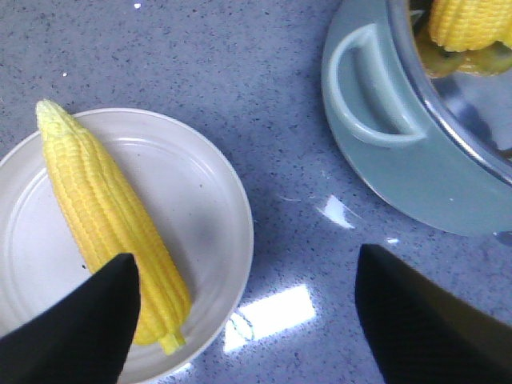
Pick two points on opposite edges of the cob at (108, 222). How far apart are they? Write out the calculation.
Real size ≈ 19.3 cm
Opposite edges: (43, 100), (175, 348)
Size in the image = √((175 − 43)² + (348 − 100)²) = 281 px
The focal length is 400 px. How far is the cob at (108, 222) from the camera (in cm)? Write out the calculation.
Depth = focal length × real size ÷ size in the image = 400 × 19.3 ÷ 281 = 27.5 cm
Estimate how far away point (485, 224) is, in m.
0.255
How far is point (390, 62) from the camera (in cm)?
21.7
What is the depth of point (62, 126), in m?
0.270
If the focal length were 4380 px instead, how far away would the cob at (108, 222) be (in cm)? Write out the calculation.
Depth = focal length × real size ÷ size in the image = 4380 × 19.3 ÷ 281 = 300.8 cm
